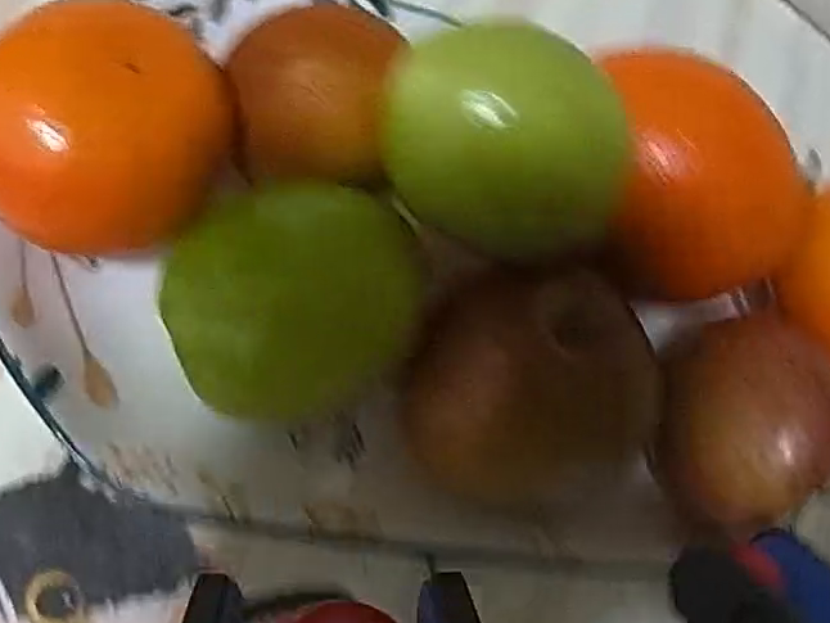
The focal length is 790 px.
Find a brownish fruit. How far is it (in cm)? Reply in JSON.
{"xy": [535, 371], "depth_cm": 16.8}
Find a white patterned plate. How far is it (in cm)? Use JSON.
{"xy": [77, 337], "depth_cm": 19.1}
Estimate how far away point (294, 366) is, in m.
0.166
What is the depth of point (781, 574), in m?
0.164
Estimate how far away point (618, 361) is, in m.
0.174
